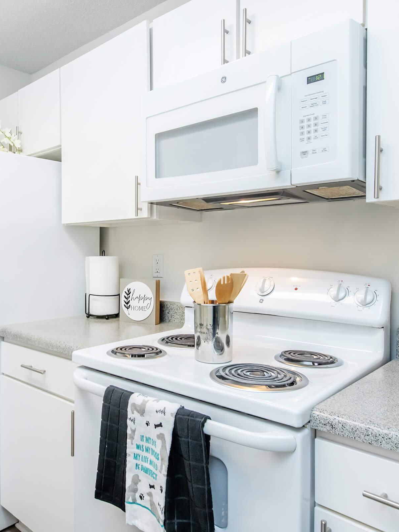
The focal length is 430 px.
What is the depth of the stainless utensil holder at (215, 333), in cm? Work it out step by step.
Endpoints: (212, 303), (212, 363)
Physical size ≈ 17.8 cm
Apparent size = 363 − 303 = 60 px
Depth = focal length × physical size ÷ apparent size = 430 × 17.8 ÷ 60 = 127.6 cm
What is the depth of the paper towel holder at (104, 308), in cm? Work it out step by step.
Endpoints: (85, 306), (119, 306)
Physical size ≈ 17.3 cm
Apparent size = 119 − 85 = 34 px
Depth = focal length × physical size ÷ apparent size = 430 × 17.3 ÷ 34 = 218.8 cm
